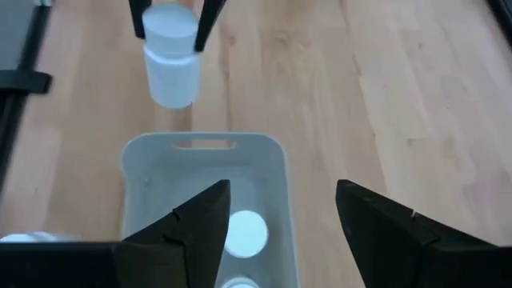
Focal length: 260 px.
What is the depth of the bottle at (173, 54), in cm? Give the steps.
True size ≈ 3.6 cm
Opposite edges: (145, 56), (200, 54)
Size in pixels = √((200 - 145)² + (56 - 54)²) = 55 px
Distance from the camera = focal length × true size / size in pixels = 260 × 3.6 / 55 = 17.0 cm
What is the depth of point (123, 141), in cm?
28.9
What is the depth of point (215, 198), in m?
0.084
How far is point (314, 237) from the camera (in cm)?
28.3
